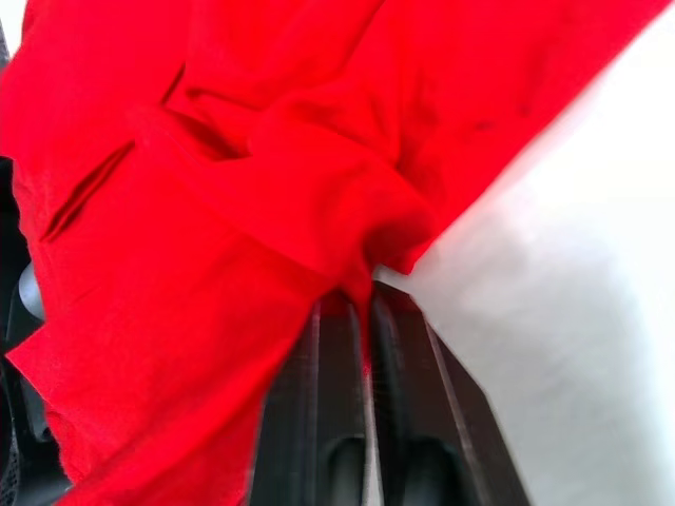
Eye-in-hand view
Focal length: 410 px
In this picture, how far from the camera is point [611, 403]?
approx. 0.084 metres
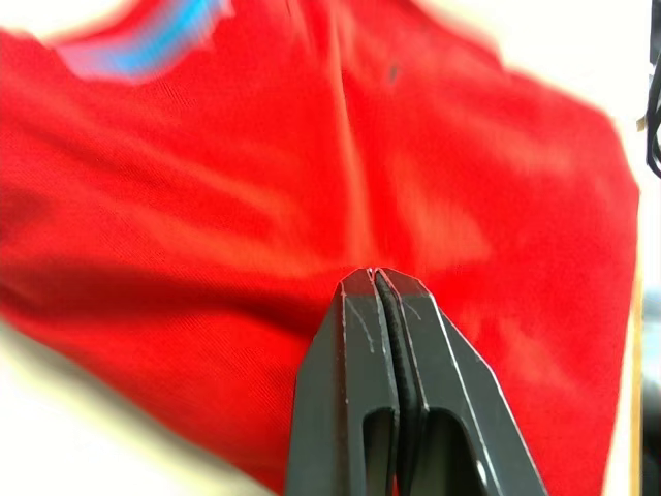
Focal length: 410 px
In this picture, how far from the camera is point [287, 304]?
approx. 0.094 metres
